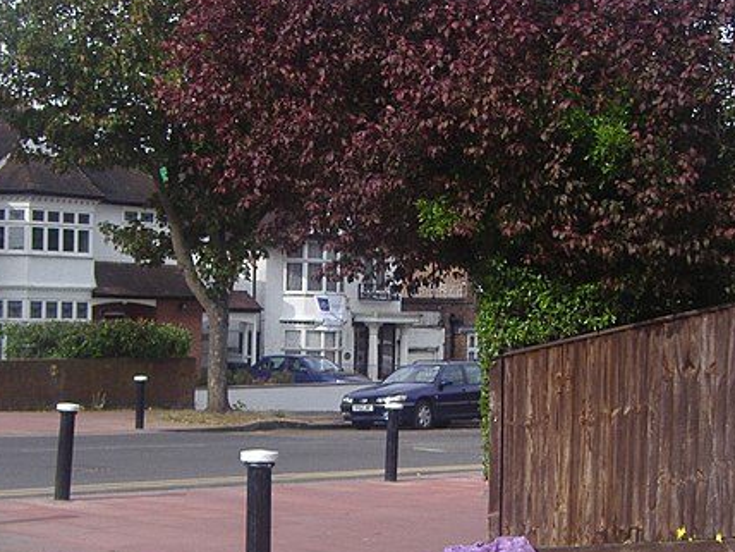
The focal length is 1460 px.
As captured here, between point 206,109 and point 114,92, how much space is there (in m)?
18.5

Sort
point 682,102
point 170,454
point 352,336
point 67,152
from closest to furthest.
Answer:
point 682,102 → point 170,454 → point 67,152 → point 352,336

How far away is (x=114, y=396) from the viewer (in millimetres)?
36093

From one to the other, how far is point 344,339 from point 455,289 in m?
6.28

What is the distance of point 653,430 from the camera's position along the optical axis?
34.9 feet

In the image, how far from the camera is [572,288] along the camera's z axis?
37.3ft

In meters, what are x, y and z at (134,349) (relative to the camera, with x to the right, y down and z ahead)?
(-5.92, 1.88, 36.87)

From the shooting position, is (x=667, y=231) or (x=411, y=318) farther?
(x=411, y=318)

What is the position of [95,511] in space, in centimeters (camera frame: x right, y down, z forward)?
(-288, 249, 1529)

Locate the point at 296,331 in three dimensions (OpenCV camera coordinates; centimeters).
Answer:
(-280, 216, 5717)

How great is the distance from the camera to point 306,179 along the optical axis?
1154cm

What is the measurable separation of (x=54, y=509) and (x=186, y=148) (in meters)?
16.6

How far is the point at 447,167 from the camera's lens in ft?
35.8

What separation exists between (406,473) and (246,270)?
45.6ft

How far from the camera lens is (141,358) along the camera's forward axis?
3677 cm

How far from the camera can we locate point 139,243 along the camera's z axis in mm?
34097

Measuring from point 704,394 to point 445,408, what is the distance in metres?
22.7

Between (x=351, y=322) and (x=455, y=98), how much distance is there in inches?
1909

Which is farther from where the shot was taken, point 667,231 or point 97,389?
point 97,389

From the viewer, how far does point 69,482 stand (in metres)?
16.0

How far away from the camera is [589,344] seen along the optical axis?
10.9m

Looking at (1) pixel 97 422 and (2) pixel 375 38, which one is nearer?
(2) pixel 375 38

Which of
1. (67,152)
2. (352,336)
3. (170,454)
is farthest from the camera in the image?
(352,336)
